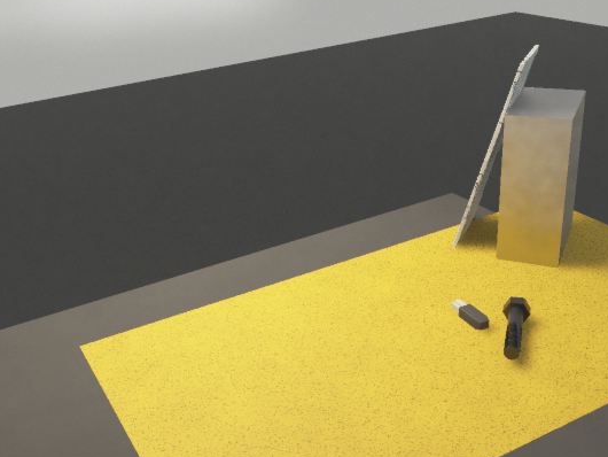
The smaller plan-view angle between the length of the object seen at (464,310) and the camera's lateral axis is 64°.
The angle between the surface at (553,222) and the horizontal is 90°.
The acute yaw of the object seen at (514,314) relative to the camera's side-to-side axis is 73°.
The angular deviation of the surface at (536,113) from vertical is 88°.
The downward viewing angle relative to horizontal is 25°.
